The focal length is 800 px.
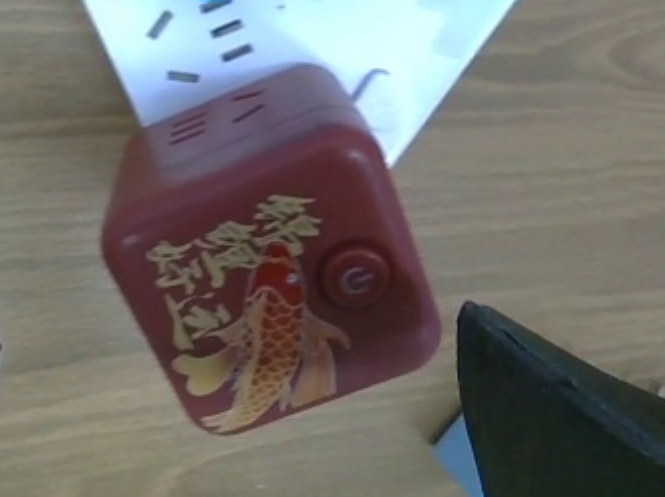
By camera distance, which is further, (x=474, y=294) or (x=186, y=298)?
(x=474, y=294)

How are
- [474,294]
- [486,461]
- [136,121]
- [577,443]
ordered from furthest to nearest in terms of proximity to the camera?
[474,294] → [136,121] → [486,461] → [577,443]

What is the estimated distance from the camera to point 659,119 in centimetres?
29.2

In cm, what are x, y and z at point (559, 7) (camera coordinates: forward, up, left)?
(26.2, 7.8, -7.3)

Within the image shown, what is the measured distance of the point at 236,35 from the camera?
18.5cm

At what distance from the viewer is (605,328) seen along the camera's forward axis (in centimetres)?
31.6

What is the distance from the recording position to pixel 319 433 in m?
0.284

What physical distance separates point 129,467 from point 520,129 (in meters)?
0.172

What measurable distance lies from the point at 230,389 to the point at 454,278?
0.140 metres

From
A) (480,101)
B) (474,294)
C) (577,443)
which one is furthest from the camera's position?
(474,294)

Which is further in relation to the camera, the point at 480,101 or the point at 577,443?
the point at 480,101

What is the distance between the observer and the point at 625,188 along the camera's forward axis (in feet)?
0.975

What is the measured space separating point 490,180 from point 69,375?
15.2 cm

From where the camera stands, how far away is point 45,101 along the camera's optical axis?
0.697ft

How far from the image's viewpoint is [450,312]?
28.7 cm

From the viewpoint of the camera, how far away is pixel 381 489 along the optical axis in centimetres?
30.3

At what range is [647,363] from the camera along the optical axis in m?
0.331

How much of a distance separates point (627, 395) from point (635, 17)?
0.206 m

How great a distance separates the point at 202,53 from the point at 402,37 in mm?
48

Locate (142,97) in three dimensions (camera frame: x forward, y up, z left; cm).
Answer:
(19.1, 3.7, 4.7)

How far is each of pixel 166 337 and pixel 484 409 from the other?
0.196 ft

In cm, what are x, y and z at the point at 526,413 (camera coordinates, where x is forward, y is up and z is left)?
(11.4, -2.3, -2.7)

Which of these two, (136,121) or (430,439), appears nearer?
(136,121)
